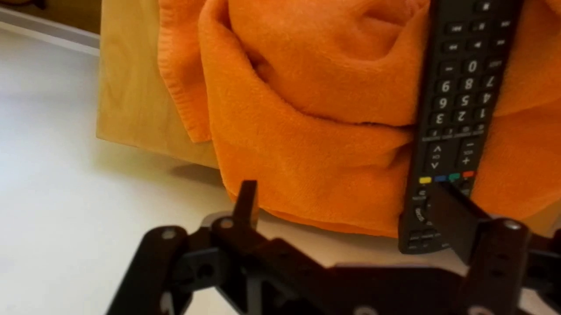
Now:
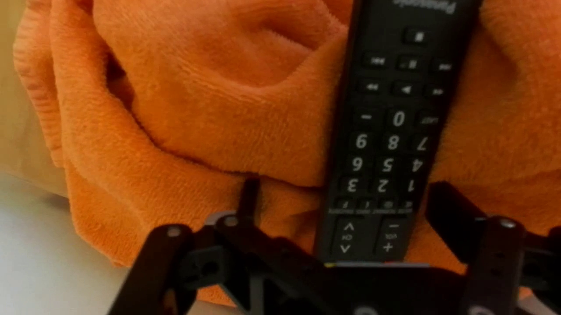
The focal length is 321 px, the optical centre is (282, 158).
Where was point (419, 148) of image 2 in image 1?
[488, 85]
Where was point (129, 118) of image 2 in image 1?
[277, 96]
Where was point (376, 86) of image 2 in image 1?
[455, 46]
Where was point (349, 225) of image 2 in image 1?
[438, 147]
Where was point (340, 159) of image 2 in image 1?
[430, 101]
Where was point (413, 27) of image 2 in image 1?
[481, 1]
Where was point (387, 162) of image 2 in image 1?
[464, 99]
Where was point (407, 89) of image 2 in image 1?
[478, 44]
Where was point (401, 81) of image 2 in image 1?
[472, 39]
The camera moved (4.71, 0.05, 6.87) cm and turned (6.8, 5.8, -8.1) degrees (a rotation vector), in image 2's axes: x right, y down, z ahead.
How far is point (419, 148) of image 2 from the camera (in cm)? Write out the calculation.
Match in image 1: (488, 85)
Lens distortion: small
With the camera's turn undone = (488, 85) rotated by (-6.8, -5.8, 8.1) degrees = (447, 152)
Shift in x = 447 - 419 = 28 px
Pixels from centre = 447 - 282 = 165 px
Depth = (focal length * move right - pixels from centre * move ahead) / shift = (321 * 4.71 - 165 * 6.87) / 28 = (1511.91 - 1133.55) / 28 = 378.36 / 28 = 13.5 cm
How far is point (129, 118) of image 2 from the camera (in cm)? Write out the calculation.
Match in image 1: (277, 96)
Lens distortion: small
With the camera's turn undone = (277, 96) rotated by (-6.8, -5.8, 8.1) degrees = (251, 132)
Shift in x = 251 - 129 = 122 px
Pixels from centre = 251 - 282 = -31 px
Depth = (focal length * move right - pixels from centre * move ahead) / shift = (321 * 4.71 - (-31) * 6.87) / 122 = (1511.91 - (-212.97)) / 122 = 1724.88 / 122 = 14.1 cm
